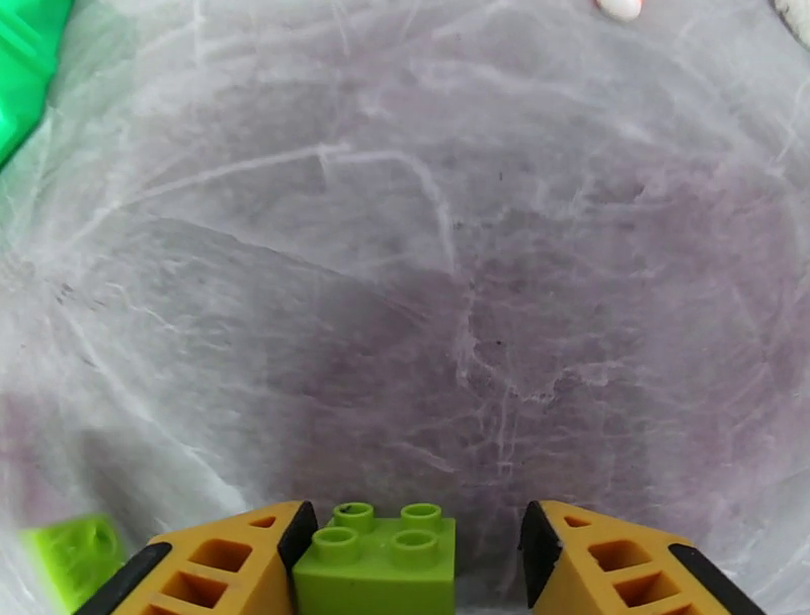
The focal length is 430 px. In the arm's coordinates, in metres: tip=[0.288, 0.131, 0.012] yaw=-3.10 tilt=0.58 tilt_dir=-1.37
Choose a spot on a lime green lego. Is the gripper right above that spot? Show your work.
Lime green lego: at (367, 564)
Going straight down, the gripper lands at: (425, 522)
Error right in the picture ~ -0.009 m
Error up in the picture ~ -0.001 m
Picture right, in the arm's axes = (cos(yaw), sin(yaw)) = (cos(-3.10), sin(-3.10)) = (-0.999, -0.042)
Picture up, in the arm's axes = (-sin(yaw), cos(yaw)) = (0.042, -0.999)
Move = error right * picture right + error up * picture up = -0.009 * (-0.999, -0.042) + (-0.001) * (0.042, -0.999) = (0.009, 0.001) m
Goal = tip + move = (0.288, 0.131) + (0.009, 0.001) = (0.297, 0.132) m
Length of the move = sqrt(0.009**2 + 0.001**2) = 0.009 m
Lined up (within 0.02 m)? 0.009 < 0.02, so yes
